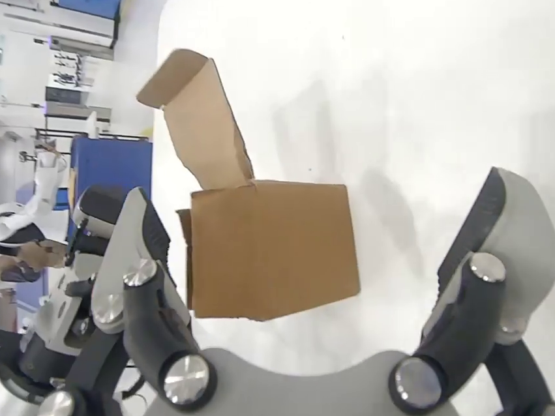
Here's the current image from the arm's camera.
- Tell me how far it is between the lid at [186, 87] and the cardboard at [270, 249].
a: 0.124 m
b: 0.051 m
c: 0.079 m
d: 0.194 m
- a
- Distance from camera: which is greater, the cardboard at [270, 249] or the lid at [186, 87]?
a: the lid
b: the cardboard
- a
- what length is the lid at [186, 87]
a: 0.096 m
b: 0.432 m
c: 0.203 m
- a
